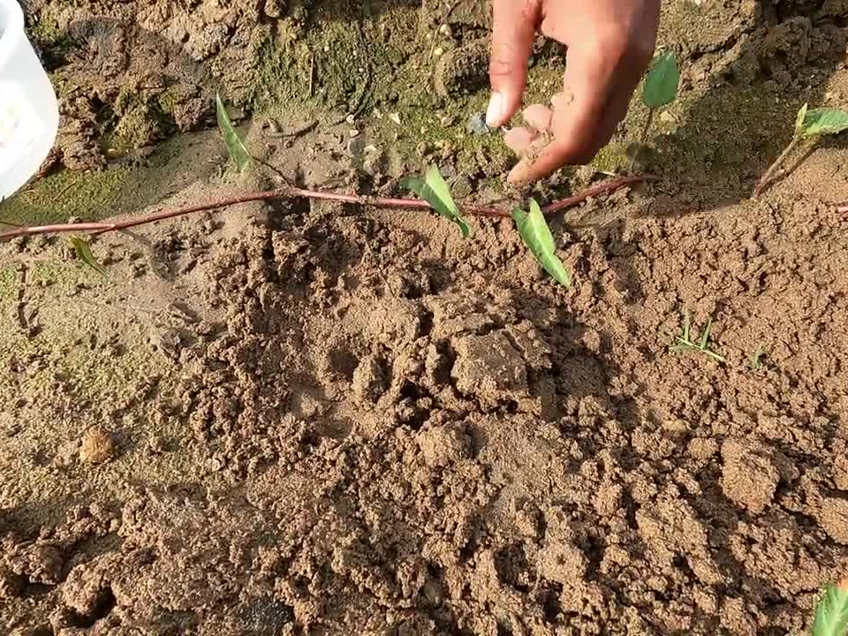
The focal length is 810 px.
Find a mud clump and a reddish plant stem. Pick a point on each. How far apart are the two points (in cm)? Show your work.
Mud clump: pixel (747, 475), depth: about 37.2 cm
Reddish plant stem: pixel (250, 200), depth: about 48.5 cm
Gap in the image plane: about 28.9 cm
Depth gap = 48.5 - 37.2 = 11.3 cm
Total distance = sqrt(gap in the image plane^2 + depth gap^2) = sqrt(28.9^2 + 11.3^2) = 31.0 cm
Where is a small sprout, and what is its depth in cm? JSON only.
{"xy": [657, 94], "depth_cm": 45.2}
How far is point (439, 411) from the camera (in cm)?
40.0
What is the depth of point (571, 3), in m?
0.38
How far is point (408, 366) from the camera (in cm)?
40.7
